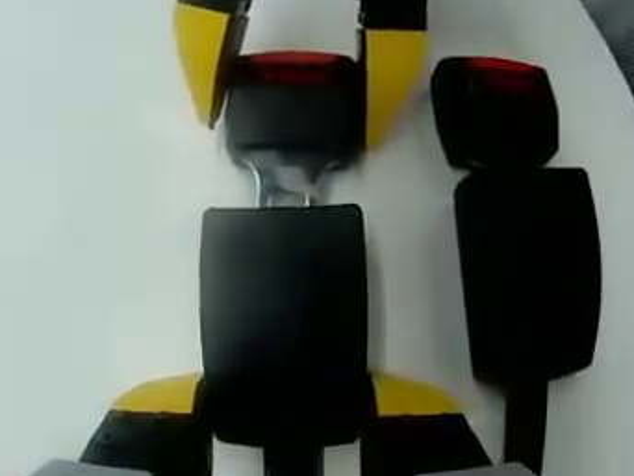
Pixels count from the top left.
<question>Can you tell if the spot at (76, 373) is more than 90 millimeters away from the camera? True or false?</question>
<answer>true</answer>
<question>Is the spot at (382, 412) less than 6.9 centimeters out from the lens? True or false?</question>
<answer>false</answer>
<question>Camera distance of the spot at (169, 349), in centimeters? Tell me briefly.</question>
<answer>The depth of the spot at (169, 349) is 13.2 centimeters.</answer>
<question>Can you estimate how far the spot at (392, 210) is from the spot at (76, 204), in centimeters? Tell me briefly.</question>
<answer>distance from the spot at (76, 204) to the spot at (392, 210) is roughly 13.1 centimeters</answer>
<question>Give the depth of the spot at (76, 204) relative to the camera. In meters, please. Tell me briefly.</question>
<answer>The spot at (76, 204) appears at a camera distance of 0.145 meters.</answer>
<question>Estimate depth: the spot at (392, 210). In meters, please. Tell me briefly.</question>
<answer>The spot at (392, 210) lies at roughly 0.150 meters from the camera.</answer>
